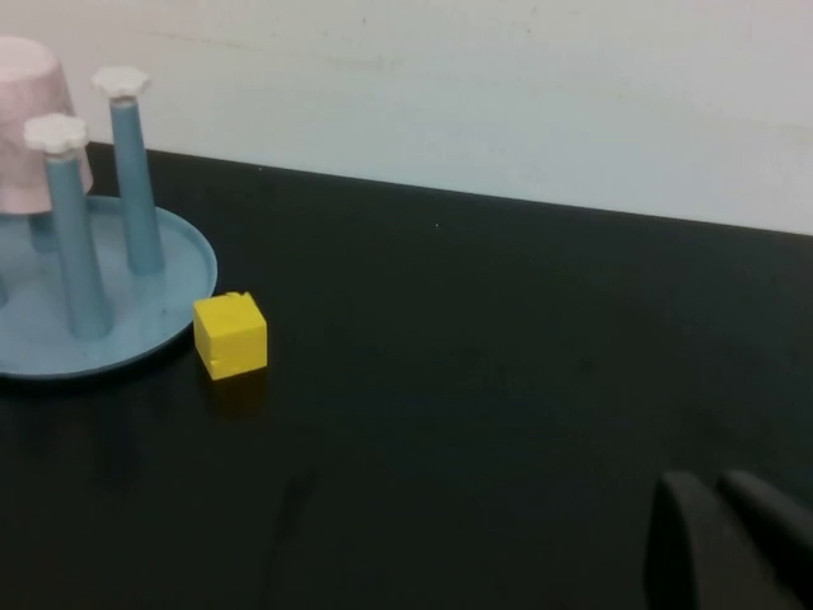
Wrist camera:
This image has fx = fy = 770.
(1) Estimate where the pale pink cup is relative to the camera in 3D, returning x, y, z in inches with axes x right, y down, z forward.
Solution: (-5.8, -3.8, 12.3)
